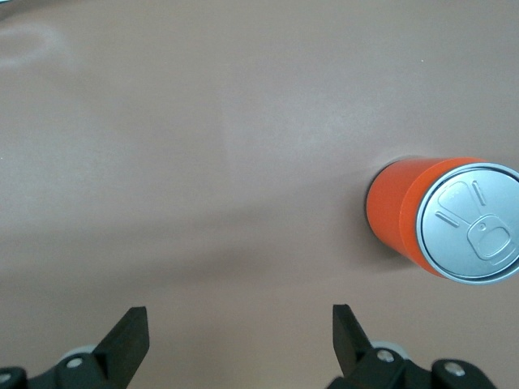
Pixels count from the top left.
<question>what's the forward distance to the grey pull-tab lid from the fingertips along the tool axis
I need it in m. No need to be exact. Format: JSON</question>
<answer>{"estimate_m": 0.26}</answer>
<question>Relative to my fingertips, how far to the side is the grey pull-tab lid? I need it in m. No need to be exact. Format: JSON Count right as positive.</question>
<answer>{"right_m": 0.29}</answer>
